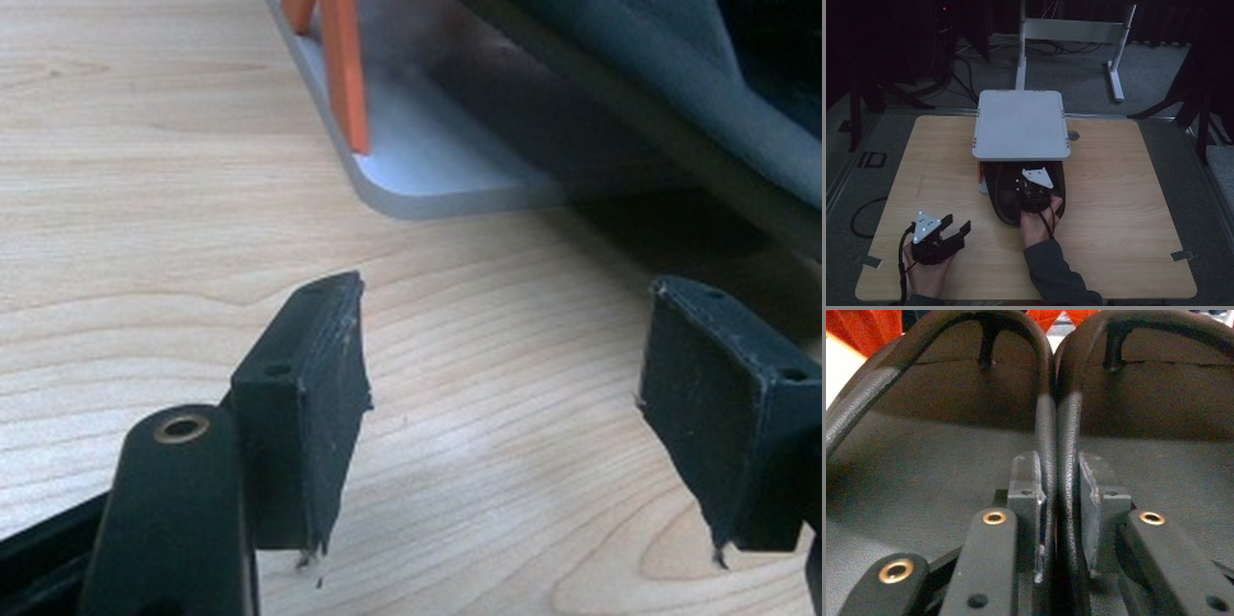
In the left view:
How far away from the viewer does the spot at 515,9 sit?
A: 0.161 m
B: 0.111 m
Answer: A
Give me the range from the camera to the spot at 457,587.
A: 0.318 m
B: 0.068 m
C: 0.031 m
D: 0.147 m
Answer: D
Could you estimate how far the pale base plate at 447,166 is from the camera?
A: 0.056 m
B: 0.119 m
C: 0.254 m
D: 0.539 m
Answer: C
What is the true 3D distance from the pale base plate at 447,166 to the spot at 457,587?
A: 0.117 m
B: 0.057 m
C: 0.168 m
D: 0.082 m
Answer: C
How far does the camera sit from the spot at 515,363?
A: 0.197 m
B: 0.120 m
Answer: A
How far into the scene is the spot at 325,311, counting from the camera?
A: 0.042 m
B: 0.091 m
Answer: B
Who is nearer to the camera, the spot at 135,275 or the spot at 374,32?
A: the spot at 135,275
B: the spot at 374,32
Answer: A
